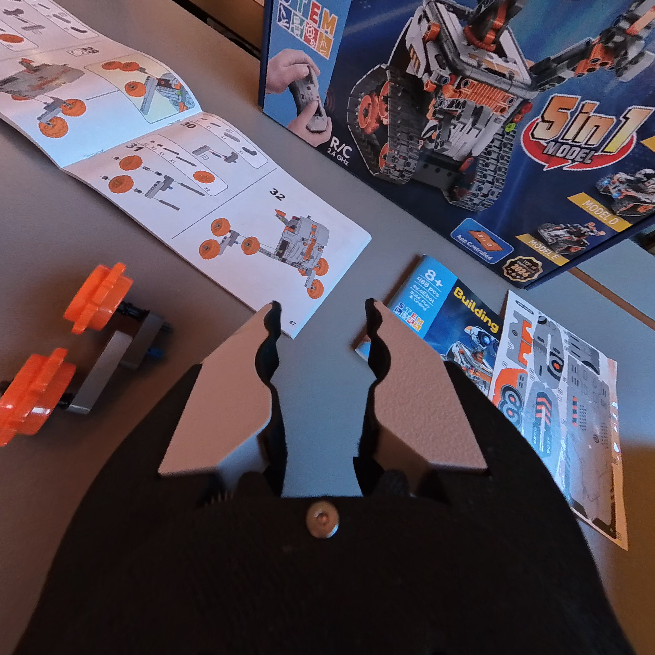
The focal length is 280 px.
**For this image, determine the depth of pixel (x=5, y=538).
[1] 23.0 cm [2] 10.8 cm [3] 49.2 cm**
[2] 10.8 cm

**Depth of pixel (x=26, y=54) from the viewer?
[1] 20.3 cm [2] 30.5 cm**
[1] 20.3 cm

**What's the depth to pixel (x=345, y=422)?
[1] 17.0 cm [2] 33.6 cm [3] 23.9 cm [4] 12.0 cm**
[1] 17.0 cm

